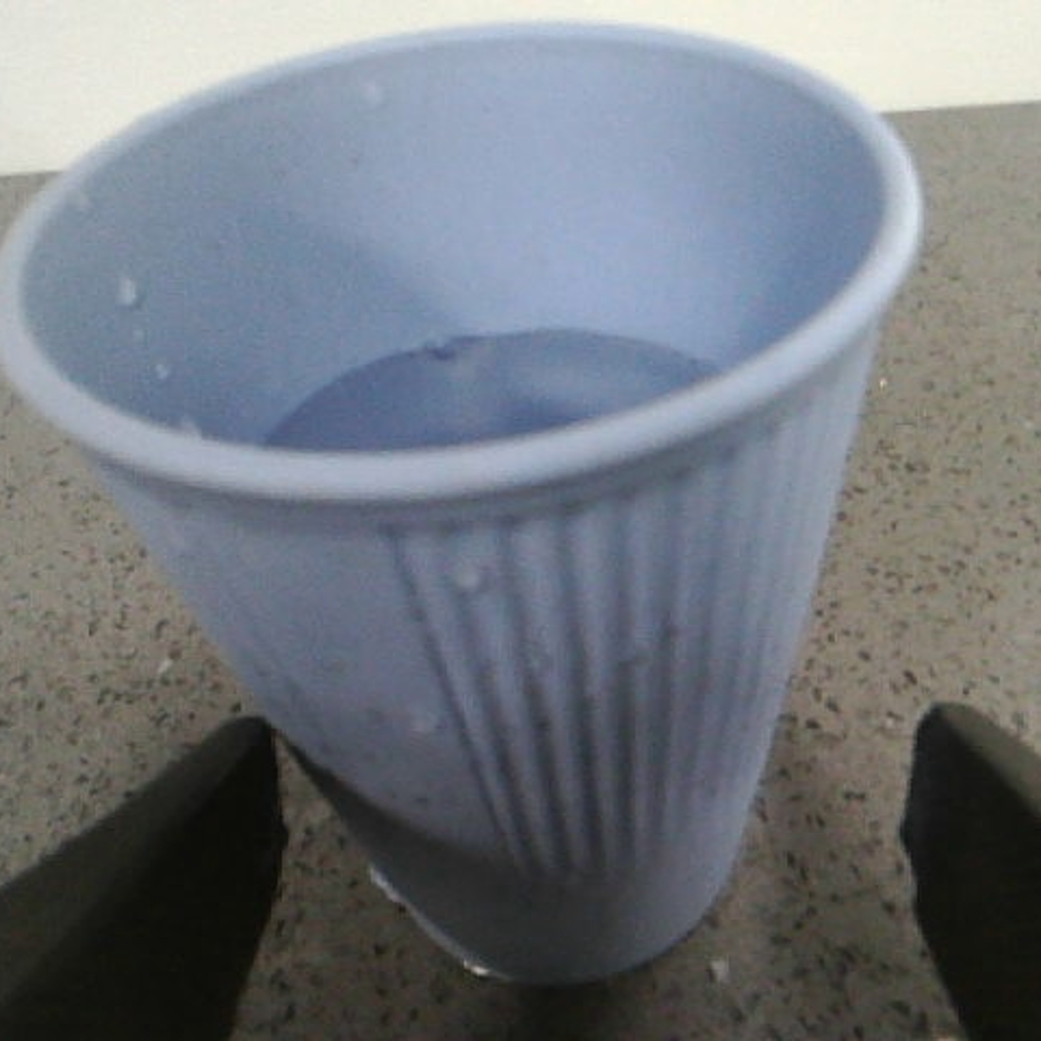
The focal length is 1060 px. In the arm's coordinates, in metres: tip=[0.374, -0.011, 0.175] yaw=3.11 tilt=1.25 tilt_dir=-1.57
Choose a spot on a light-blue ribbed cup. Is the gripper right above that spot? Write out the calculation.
Light-blue ribbed cup: at (521, 645)
Where the gripper would land: (637, 912)
Gap right in the picture ≈ -0.003 m
Gap up in the picture ≈ -0.017 m, after correcting for the viewing angle (in raw pixels, the point is above the landing spot)
Picture right, in the arm's axes = (cos(yaw), sin(yaw)) = (cos(3.11), sin(3.11)) = (-1.000, 0.032)
Picture up, in the arm's axes = (-sin(yaw), cos(yaw)) = (-0.032, -1.000)
Move = gap right × picture right + gap up × picture up = -0.003 × (-1.000, 0.032) + (-0.017) × (-0.032, -1.000) = (0.004, 0.017) m
New position = tip + move = (0.374, -0.011) + (0.004, 0.017) = (0.378, 0.006) m
Distance to move = √(0.004² + 0.017²) = 0.017 m
Lined up (within 0.02 m)? 0.017 < 0.02, so yes
